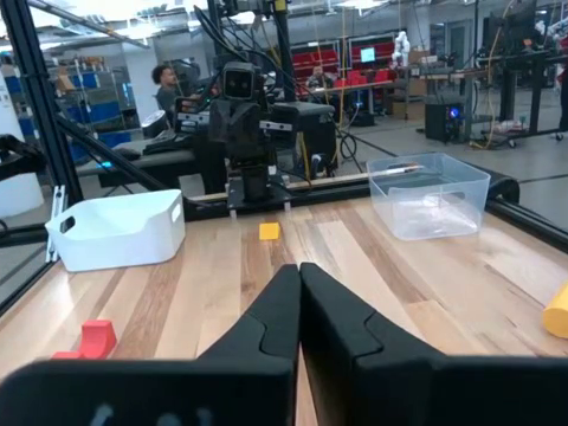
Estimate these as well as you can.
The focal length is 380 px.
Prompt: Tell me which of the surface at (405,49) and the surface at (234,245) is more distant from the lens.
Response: surface at (405,49)

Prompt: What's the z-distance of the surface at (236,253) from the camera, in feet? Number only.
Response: 1.9

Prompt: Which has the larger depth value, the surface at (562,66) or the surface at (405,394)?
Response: surface at (562,66)

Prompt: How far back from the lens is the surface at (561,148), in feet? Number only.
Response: 14.6

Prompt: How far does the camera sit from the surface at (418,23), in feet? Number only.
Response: 14.2

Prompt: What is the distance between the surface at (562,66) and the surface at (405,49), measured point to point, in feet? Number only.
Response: 6.0

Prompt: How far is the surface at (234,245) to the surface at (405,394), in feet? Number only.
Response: 1.9

